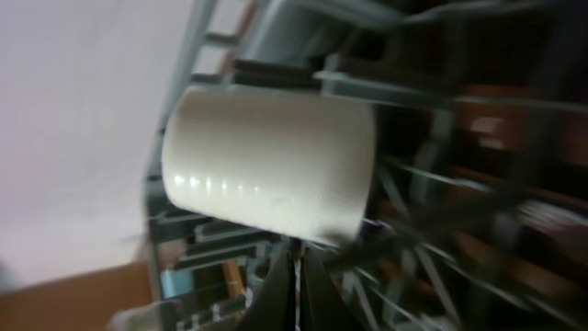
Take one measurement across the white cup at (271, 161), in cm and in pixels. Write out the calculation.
Actual size ≈ 8.2 cm
Opposite edges: (164, 145), (371, 177)
Size in pixels = sqrt((371 - 164)^2 + (177 - 145)^2) = 209 px
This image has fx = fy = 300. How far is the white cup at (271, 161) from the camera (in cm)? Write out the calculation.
Depth = focal length * actual size / size in pixels = 300 * 8.2 / 209 = 11.8 cm
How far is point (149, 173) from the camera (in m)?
0.329
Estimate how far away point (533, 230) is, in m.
0.121
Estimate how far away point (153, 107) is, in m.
0.436
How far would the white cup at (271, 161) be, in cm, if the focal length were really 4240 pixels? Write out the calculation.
Depth = focal length * actual size / size in pixels = 4240 * 8.2 / 209 = 166.4 cm
